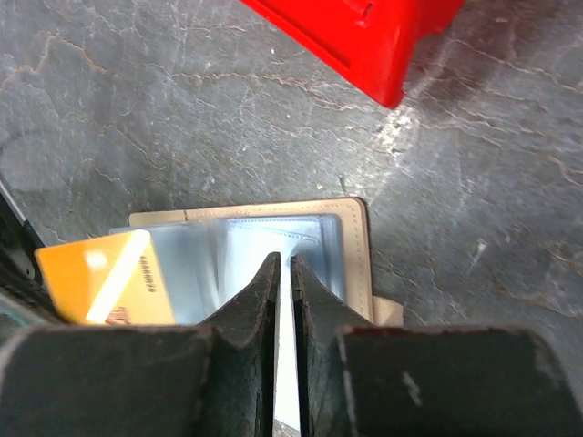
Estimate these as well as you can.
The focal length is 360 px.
Query: Determine whether the point at (288,287) is located at a distance greater than 13 centimetres from the camera. Yes or no?
Result: yes
Query: Give me the range from the camera to the point at (308,233). In centimetres, please.
Result: 15.7
Query: Need the closer of the point at (365,117) and the point at (477,75) to the camera.
Result: point at (477,75)
Query: How far is the point at (51,148) from me, looking through this camera (centimetres)?
Result: 28.4
Query: Give the 3D distance separating the point at (288,287) and the point at (308,233). In centimetres, please.
Result: 2.8
Query: Report the depth value at the point at (288,54). In centimetres, please.
Result: 15.1
Query: What is the depth value of the point at (363,94) (centimetres)?
Result: 13.6
